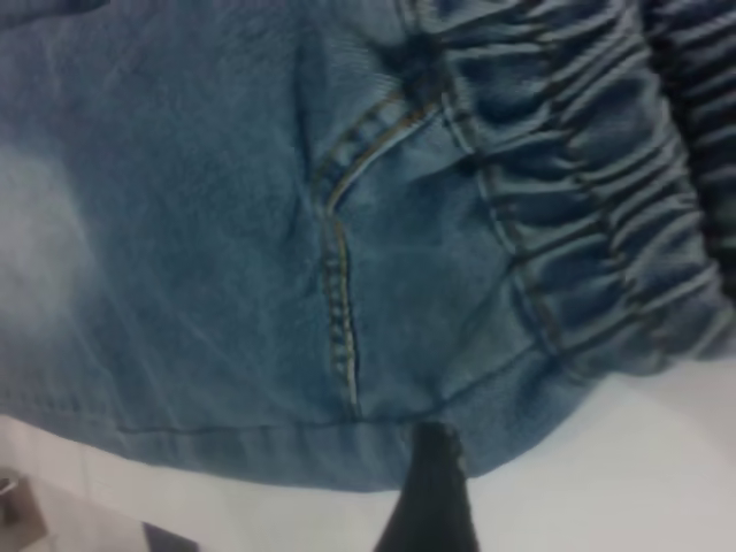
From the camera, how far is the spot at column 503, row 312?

16.3 cm

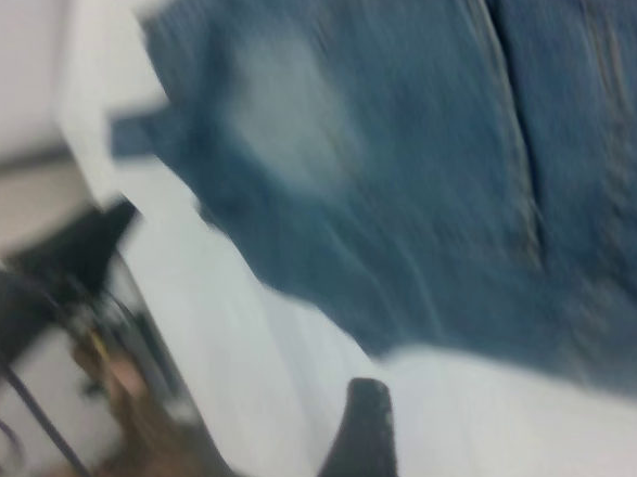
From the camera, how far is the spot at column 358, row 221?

34.1 cm

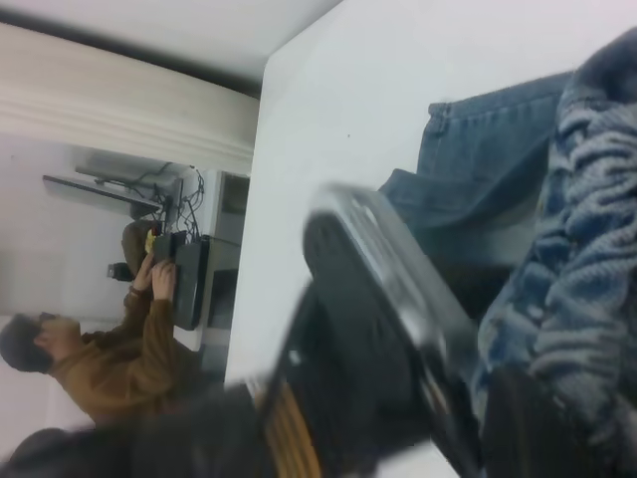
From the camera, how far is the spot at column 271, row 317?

84.7 cm

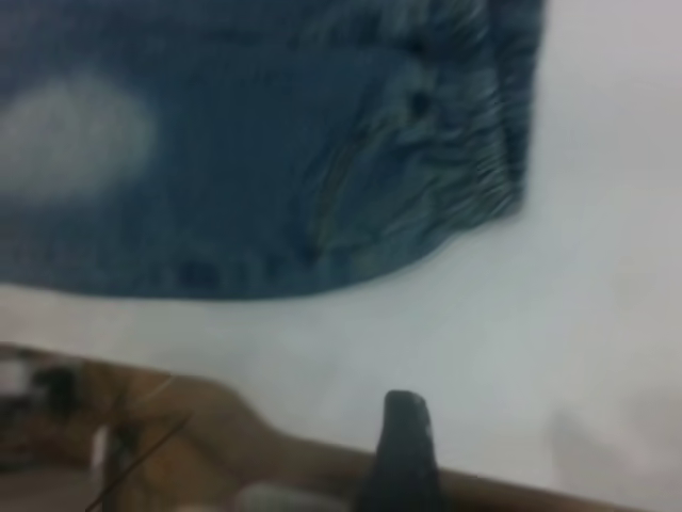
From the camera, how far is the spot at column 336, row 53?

41.3 cm

